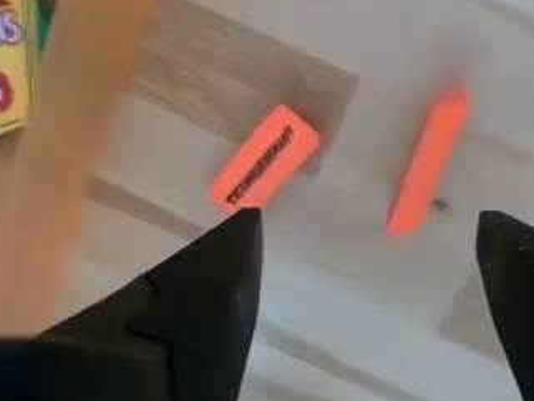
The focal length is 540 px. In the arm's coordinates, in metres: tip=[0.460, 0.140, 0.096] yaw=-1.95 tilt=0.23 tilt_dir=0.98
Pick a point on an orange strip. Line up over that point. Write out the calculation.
Orange strip: at (446, 118)
Going straight down, the gripper lands at: (408, 108)
Gap right in the picture ≈ 0.014 m
Gap up in the picture ≈ -0.001 m
Picture right, in the arm's axes = (cos(yaw), sin(yaw)) = (cos(-1.95), sin(-1.95)) = (-0.370, -0.929)
Picture up, in the arm's axes = (-sin(yaw), cos(yaw)) = (0.929, -0.370)
Move = gap right × picture right + gap up × picture up = 0.014 × (-0.370, -0.929) + (-0.001) × (0.929, -0.370) = (-0.006, -0.013) m
New position = tip + move = (0.460, 0.140) + (-0.006, -0.013) = (0.454, 0.127) m
Length of the move = √((-0.006)² + (-0.013)²) = 0.014 m
Lined up before moving (within 0.02 m)? 0.014 < 0.02, so yes
